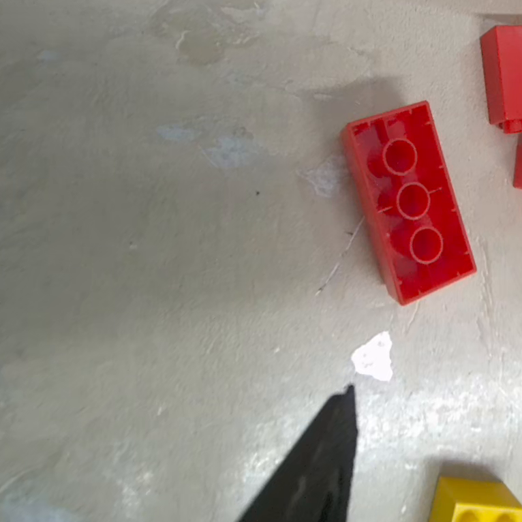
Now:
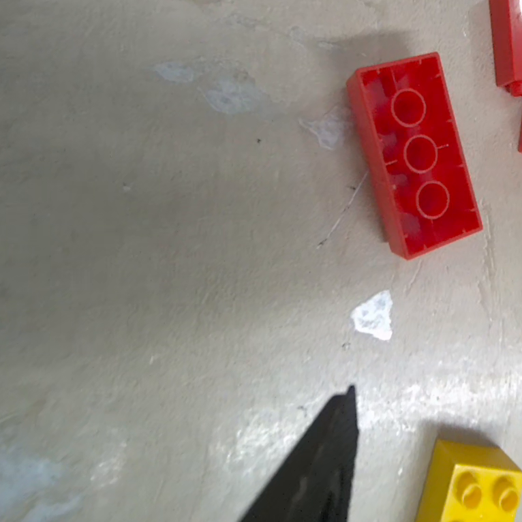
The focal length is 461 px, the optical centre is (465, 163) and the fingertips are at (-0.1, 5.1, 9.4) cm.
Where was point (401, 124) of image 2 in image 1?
[393, 172]
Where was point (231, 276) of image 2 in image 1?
[234, 326]
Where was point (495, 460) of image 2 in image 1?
[496, 496]
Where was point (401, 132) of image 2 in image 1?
[394, 179]
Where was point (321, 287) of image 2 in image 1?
[322, 331]
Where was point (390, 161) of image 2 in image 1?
[384, 208]
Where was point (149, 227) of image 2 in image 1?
[155, 283]
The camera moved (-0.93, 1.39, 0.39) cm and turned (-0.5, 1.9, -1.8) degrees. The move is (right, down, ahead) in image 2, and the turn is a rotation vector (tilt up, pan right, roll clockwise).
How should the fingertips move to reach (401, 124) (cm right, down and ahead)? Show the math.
In image 1: (393, 172)
Lens distortion: small, but non-square pixels can throw off triangulation
Depth ≈ 16.4 cm
Right of the camera = (x − centre x) × depth ÷ focal length = (401 − 465) × 16.4 ÷ 461 = -2.3 cm
Down from the camera = (y − centre y) × depth ÷ focal length = (124 − 163) × 16.4 ÷ 461 = -1.4 cm
From the fingertips = (right, down, depth) − fingertips = (-2.3, -1.4, 16.4) − (-0.1, 5.1, 9.4) = (-2.2, -6.5, 7.0) cm
Between the fingers? no
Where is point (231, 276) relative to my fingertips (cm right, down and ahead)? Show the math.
In image 1: (234, 326)
Lens distortion: small, but non-square pixels can throw off triangulation
Depth ≈ 15.8 cm
Right of the camera ≈ -8.0 cm
Down from the camera ≈ 3.6 cm
From the fingertips = (right, down, depth) − fingertips = (-8.0, 3.6, 15.8) − (-0.1, 5.1, 9.4) = (-7.9, -1.5, 6.4) cm
Between the fingers? no
